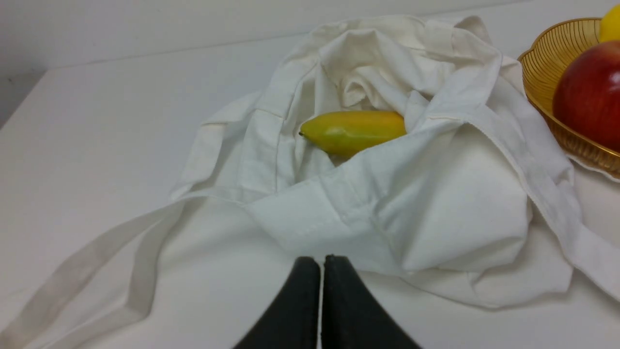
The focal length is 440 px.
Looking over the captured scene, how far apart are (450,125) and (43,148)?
1.264ft

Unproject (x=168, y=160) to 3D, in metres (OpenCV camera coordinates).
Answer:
(-0.128, -0.018, 0.391)

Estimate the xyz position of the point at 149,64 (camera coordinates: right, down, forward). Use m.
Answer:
(-0.201, -0.142, 0.542)

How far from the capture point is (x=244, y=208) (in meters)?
0.25

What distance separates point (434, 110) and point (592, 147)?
0.12 m

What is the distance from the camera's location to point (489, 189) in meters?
0.24

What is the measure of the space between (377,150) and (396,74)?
0.430 feet

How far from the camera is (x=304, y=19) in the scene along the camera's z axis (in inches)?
21.67

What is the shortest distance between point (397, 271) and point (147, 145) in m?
0.28

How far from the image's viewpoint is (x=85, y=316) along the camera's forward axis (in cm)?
27.1

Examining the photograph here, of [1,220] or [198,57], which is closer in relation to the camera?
[1,220]

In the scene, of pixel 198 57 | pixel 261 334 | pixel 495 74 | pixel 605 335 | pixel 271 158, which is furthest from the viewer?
pixel 198 57

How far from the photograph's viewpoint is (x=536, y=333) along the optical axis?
24.0 centimetres

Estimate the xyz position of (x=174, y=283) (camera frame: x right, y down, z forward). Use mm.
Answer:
(-91, 69, 290)

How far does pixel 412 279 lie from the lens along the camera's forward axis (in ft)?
0.87

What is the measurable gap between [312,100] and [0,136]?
0.34 m

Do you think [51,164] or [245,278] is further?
[51,164]

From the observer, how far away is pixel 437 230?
0.24 meters

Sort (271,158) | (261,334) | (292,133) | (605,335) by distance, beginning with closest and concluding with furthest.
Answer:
(261,334)
(605,335)
(271,158)
(292,133)

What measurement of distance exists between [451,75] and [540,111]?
0.08 metres

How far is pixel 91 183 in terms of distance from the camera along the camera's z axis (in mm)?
378

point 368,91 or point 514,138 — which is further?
point 368,91

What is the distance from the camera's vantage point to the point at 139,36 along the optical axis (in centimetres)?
54.5
